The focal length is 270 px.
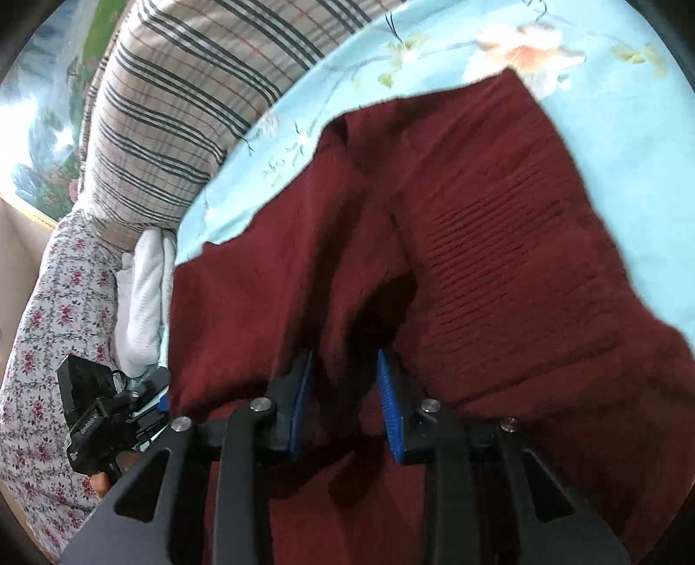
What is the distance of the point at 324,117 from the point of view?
24.7 centimetres

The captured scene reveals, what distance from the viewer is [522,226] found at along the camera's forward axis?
0.09 m

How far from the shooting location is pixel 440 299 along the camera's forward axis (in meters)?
0.11

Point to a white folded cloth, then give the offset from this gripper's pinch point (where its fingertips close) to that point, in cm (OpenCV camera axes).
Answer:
(143,291), offset (-45.4, -2.5, 35.1)

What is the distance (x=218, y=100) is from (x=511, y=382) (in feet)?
1.49

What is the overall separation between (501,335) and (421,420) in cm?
4.8

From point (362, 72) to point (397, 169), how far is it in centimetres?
17.1

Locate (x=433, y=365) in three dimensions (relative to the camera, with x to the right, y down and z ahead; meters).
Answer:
(0.039, 0.035, 0.110)

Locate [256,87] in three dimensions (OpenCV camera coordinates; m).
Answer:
(-0.123, -0.278, 0.283)

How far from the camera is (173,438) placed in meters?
0.06

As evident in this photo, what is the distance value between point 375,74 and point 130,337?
0.65 metres

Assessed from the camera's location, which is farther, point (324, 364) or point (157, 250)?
point (157, 250)

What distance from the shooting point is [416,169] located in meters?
0.14

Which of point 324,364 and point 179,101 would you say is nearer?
point 324,364

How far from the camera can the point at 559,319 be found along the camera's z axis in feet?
0.25

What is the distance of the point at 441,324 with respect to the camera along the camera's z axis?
111mm

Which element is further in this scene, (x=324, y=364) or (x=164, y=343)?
(x=164, y=343)

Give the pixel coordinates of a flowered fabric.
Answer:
[47,330]

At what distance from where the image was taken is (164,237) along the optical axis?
1.798 feet
